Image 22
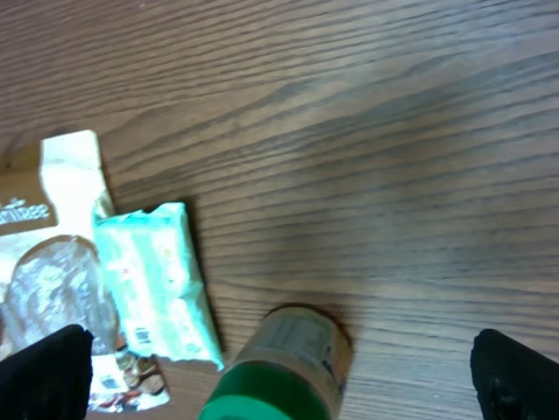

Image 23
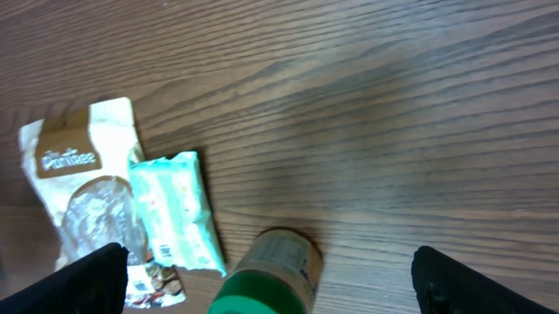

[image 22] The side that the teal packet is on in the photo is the left.
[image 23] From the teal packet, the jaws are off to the right as seen in the photo.
